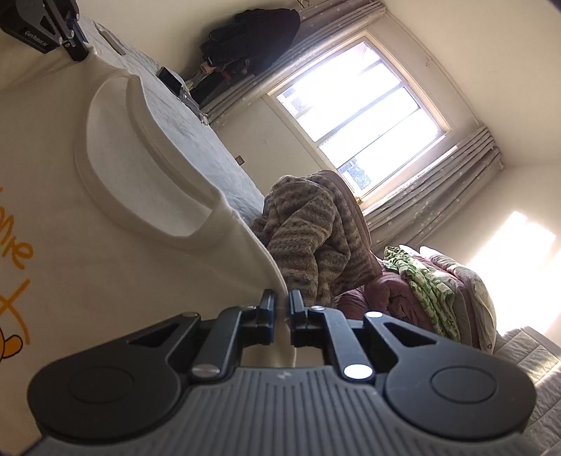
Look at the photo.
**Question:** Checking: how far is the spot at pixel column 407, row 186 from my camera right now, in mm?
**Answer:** 2098mm

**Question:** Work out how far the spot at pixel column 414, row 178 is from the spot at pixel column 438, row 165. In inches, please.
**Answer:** 11.6in

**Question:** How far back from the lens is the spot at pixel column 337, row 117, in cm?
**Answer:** 236.4cm

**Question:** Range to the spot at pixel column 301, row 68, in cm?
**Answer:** 218.0cm

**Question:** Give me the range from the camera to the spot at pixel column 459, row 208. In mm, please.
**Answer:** 2167mm

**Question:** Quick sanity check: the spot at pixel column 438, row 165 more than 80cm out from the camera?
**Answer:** yes

